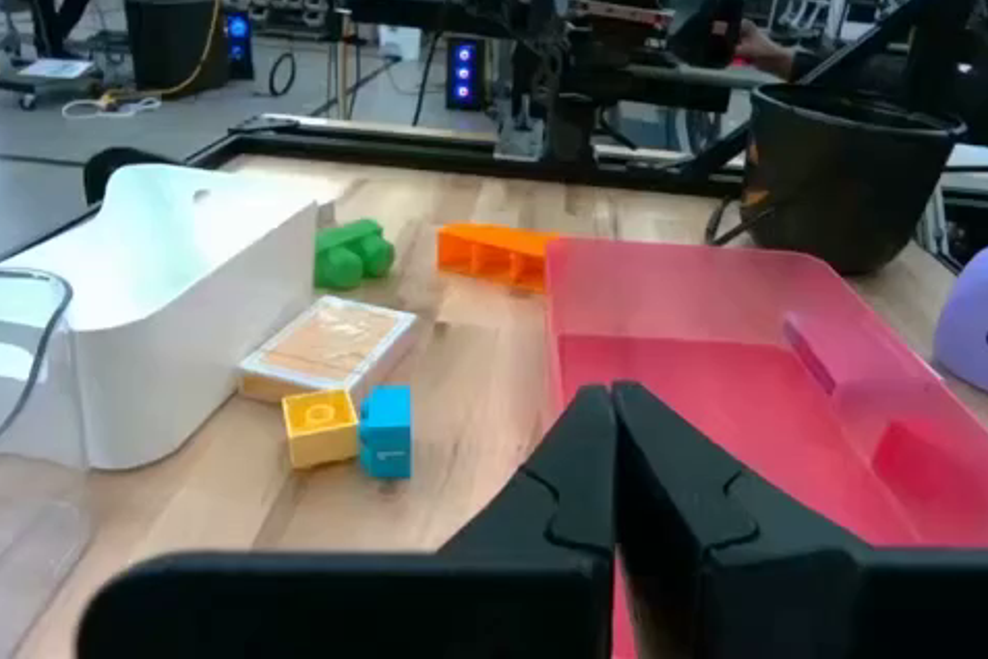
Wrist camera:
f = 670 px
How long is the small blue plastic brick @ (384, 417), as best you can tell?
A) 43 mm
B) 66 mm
A) 43 mm
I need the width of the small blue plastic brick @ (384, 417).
23 mm
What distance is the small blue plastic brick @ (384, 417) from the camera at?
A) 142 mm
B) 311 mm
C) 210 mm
B) 311 mm
